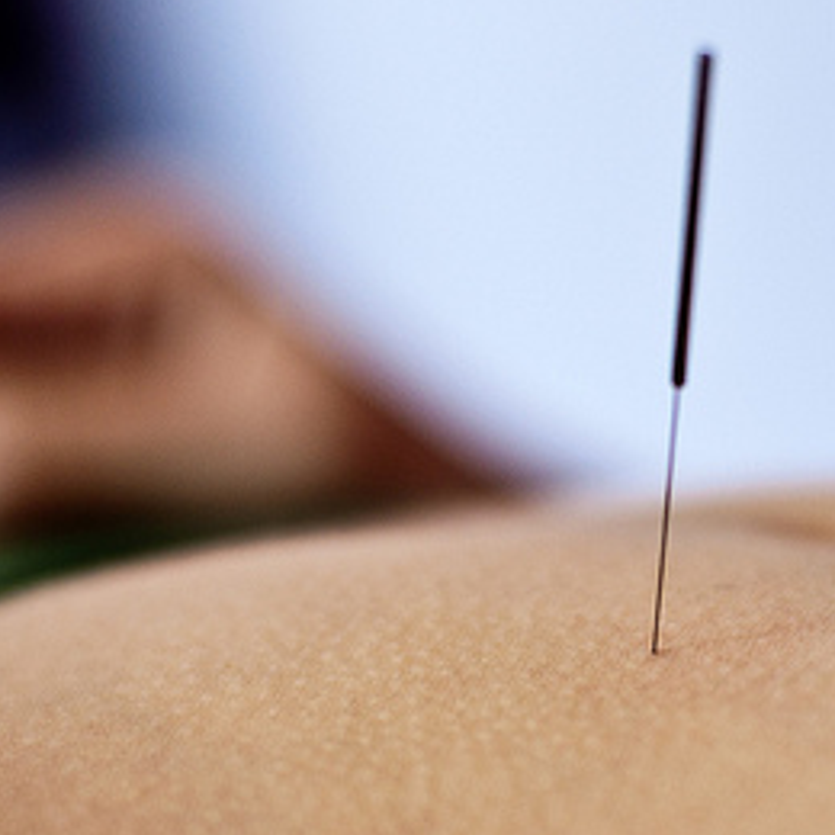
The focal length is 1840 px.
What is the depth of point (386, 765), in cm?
13.2
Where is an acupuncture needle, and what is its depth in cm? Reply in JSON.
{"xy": [682, 319], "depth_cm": 14.7}
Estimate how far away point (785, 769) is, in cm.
12.5
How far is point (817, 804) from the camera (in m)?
0.12
